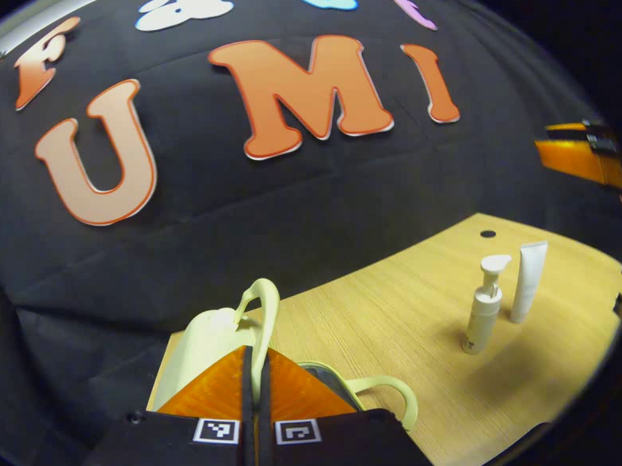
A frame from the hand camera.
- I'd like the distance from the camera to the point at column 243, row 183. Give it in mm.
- 508 mm
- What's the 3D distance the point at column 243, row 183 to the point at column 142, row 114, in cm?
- 28.0 cm
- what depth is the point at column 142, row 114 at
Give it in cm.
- 37.4 cm
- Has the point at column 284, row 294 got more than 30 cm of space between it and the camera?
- yes
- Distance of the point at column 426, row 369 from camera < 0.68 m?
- yes
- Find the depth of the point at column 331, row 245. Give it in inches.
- 25.0 in
